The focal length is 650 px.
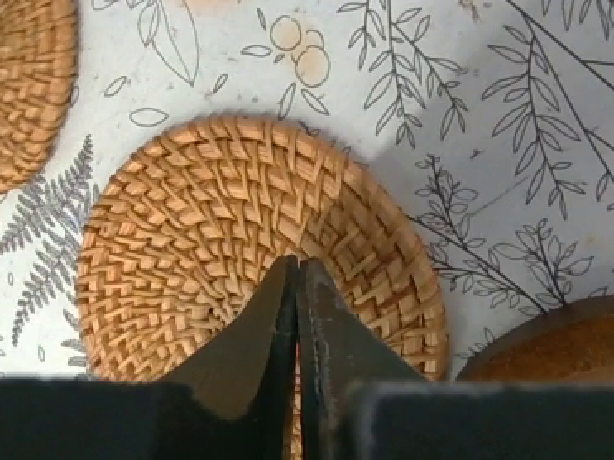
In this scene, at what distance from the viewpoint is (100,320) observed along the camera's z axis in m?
0.188

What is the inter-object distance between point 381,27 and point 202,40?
0.047 meters

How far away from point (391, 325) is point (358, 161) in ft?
0.128

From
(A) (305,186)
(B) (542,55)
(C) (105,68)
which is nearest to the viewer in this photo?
(B) (542,55)

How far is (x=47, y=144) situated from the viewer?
184 millimetres

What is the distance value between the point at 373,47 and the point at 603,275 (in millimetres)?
70

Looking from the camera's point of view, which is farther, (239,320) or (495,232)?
(495,232)

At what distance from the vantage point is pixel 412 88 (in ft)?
0.471

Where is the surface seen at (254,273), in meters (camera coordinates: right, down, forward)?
(-0.013, 0.011, 0.165)

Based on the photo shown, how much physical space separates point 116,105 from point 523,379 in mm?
124

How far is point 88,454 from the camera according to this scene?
0.108 ft

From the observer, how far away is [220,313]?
0.170m

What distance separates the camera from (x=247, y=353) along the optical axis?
9.0 centimetres

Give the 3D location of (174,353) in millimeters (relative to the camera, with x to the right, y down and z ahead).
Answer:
(-36, 33, 178)

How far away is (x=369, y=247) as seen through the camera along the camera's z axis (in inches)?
5.92

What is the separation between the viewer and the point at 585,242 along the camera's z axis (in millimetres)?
137

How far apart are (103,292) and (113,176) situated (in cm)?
3.4

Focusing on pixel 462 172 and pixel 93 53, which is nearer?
pixel 462 172

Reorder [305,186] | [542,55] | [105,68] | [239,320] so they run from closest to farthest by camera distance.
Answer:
[239,320] < [542,55] < [305,186] < [105,68]

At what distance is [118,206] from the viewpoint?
177mm

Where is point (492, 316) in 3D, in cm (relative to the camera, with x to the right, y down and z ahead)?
(4.2, 1.9, 14.8)

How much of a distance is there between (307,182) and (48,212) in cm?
8.8

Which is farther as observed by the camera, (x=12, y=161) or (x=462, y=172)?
(x=12, y=161)
